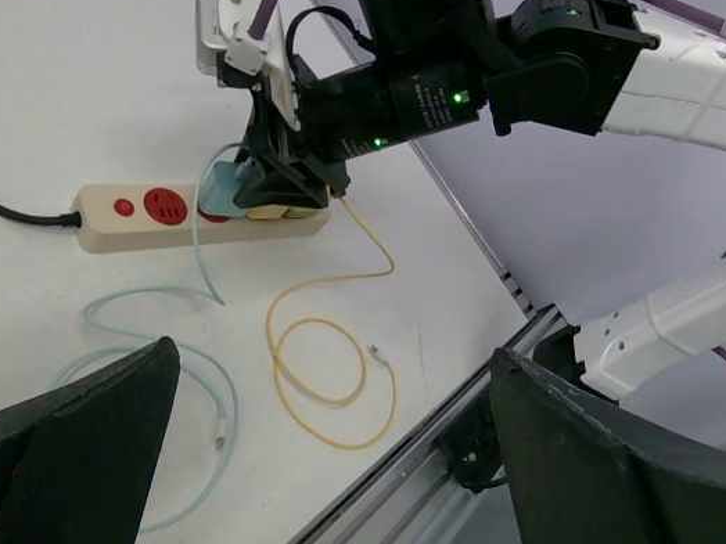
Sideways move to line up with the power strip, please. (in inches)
left by 7.0
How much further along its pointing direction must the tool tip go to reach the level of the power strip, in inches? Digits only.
9.1
